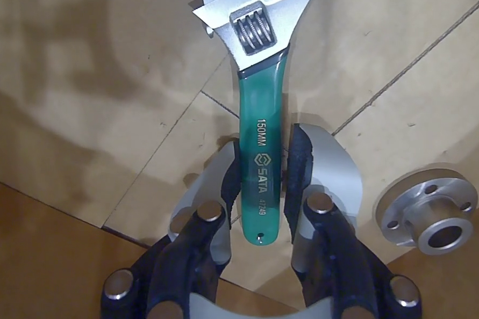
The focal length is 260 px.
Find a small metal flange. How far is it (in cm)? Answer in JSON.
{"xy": [426, 210], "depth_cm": 13.4}
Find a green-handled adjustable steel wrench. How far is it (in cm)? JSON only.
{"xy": [254, 17], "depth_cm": 9.1}
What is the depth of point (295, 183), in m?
0.107
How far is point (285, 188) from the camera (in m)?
0.131
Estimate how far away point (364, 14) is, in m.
0.096
